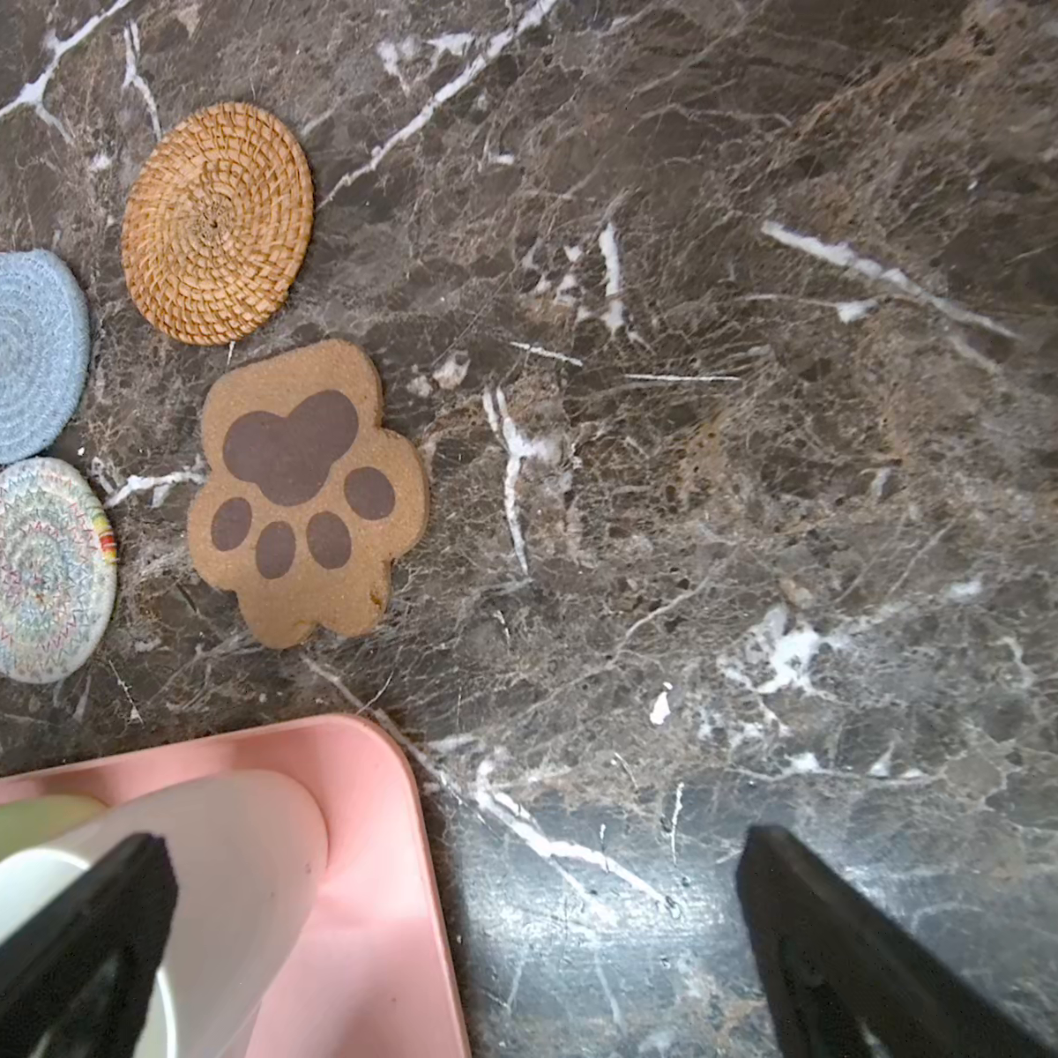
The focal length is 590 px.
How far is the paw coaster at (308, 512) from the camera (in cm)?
24.8
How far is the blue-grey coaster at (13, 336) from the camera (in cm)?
29.6
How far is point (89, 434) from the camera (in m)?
0.30
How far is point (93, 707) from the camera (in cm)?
29.9
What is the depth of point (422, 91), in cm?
25.5
